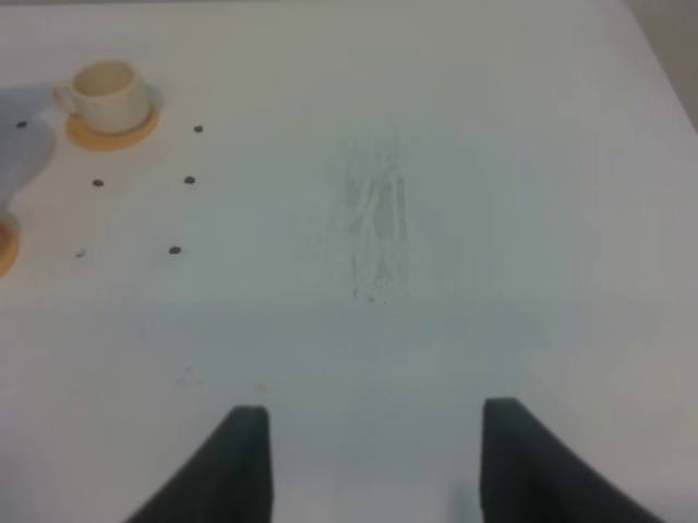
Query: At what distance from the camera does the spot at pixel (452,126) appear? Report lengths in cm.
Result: 54.4 cm
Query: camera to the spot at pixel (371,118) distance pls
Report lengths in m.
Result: 0.553 m
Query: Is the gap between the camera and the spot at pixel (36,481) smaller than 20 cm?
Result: no
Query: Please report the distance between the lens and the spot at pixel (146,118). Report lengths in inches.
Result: 21.5 in
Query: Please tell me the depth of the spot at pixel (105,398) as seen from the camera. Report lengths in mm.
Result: 390 mm
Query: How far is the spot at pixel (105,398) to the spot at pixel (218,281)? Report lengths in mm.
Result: 102 mm
